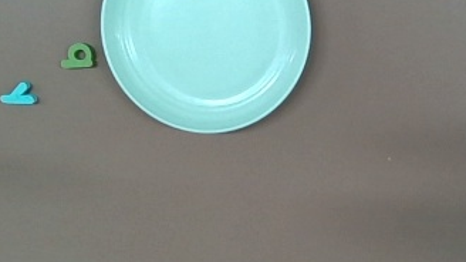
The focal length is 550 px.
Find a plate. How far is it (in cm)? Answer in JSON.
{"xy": [206, 30], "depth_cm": 54.1}
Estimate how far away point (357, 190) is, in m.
0.576
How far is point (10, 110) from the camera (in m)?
0.570
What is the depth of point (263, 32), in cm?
53.8
